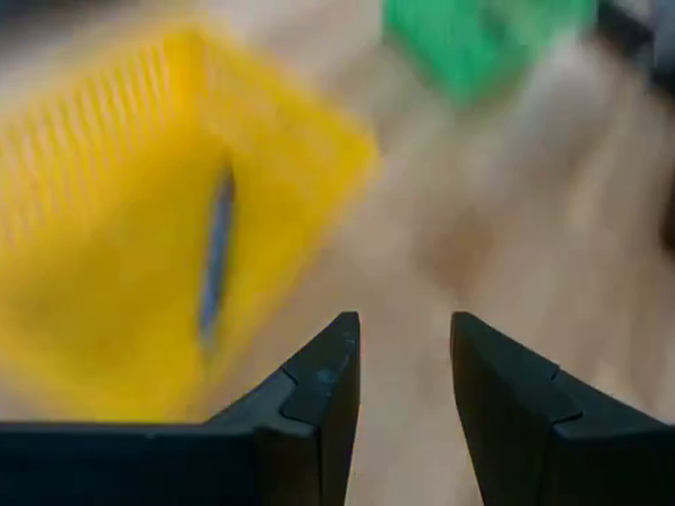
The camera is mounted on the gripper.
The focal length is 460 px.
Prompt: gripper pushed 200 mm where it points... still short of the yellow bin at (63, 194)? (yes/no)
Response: no

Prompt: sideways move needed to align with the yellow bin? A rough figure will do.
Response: 142 mm to the left, more or less.

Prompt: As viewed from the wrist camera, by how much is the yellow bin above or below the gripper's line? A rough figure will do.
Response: A correction of 14 mm up.

